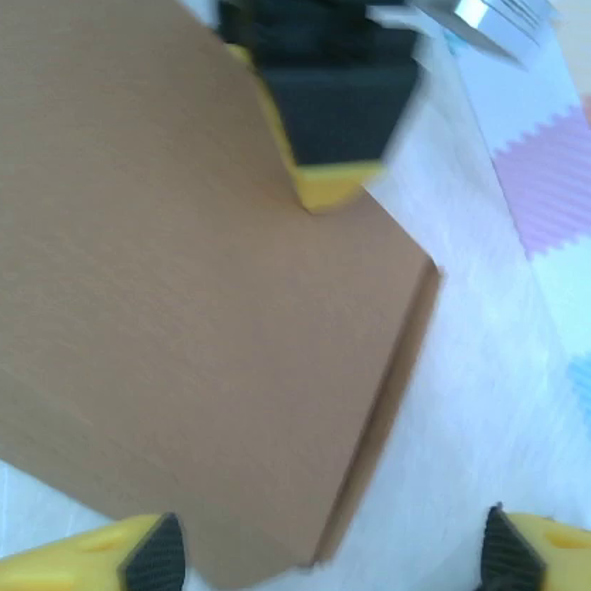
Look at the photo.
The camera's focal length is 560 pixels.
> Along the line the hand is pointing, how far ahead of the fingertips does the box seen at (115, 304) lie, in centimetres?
10cm
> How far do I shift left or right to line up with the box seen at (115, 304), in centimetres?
7cm to the left
